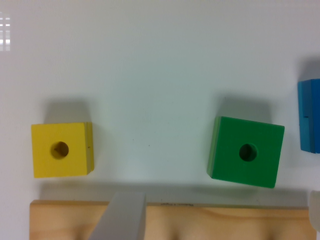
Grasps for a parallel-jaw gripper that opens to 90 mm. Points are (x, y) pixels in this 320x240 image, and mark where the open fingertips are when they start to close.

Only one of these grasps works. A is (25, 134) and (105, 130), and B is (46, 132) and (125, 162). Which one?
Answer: A

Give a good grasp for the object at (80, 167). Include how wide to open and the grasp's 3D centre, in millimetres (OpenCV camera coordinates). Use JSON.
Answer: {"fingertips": [[29, 149], [103, 146]], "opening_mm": 71, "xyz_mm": [-91, 28, 298]}

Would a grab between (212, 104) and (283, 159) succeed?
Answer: Yes

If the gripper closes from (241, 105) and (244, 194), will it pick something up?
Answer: Yes

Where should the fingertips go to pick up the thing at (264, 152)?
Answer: [[199, 143], [282, 156]]

